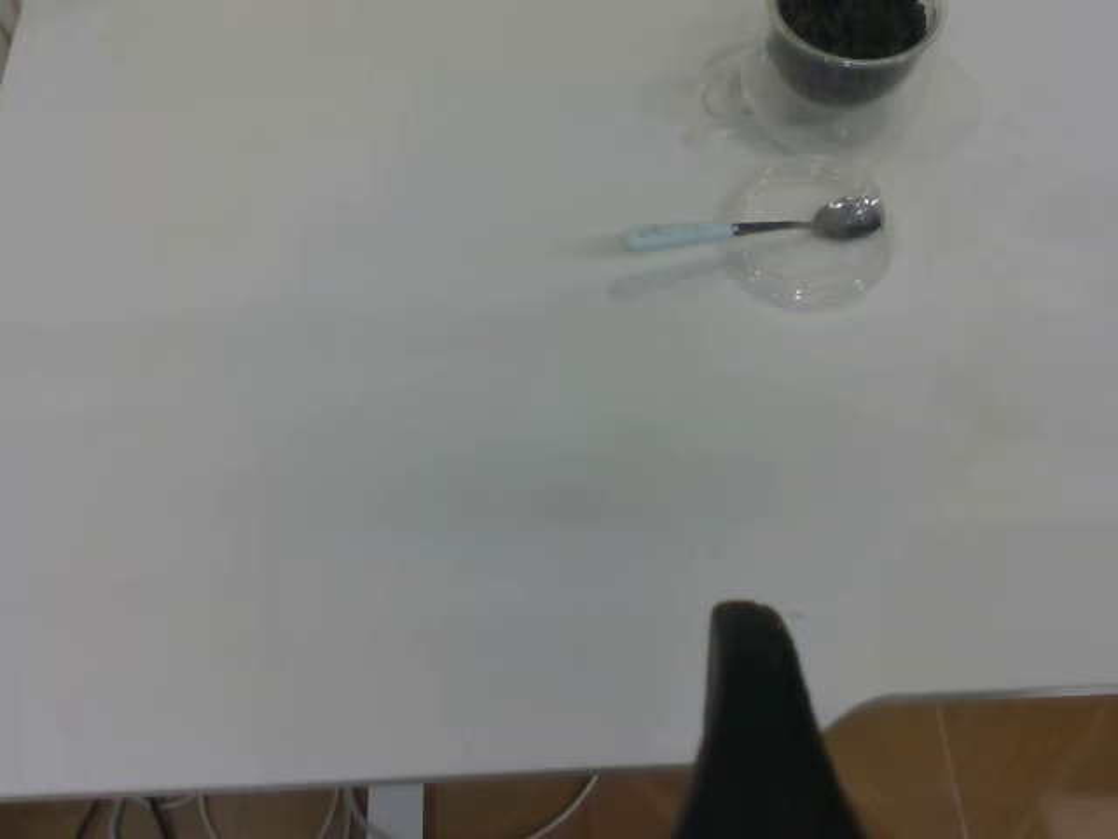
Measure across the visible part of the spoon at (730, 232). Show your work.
Actual span ≈ 13.4 cm
Edge pixels: (625, 246), (883, 213)
Span in pixels = √((883 - 625)² + (246 - 213)²) = 260 px
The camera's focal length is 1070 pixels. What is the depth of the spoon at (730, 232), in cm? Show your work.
Distance from the camera = focal length × actual span / span in pixels = 1070 × 13.4 / 260 = 55.1 cm
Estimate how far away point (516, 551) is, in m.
0.481
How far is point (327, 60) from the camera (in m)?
0.607
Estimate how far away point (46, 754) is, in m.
0.446
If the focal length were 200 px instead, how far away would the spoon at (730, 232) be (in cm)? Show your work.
Distance from the camera = focal length × actual span / span in pixels = 200 × 13.4 / 260 = 10.3 cm
